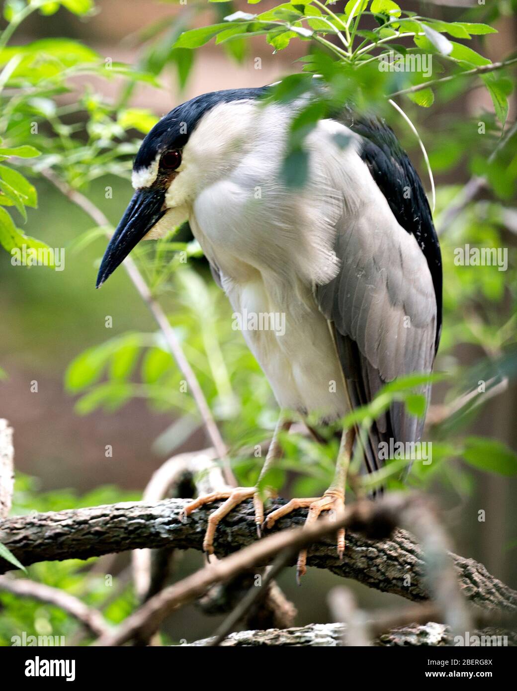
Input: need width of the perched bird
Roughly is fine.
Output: ~26 centimetres
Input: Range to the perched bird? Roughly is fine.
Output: ~74 centimetres
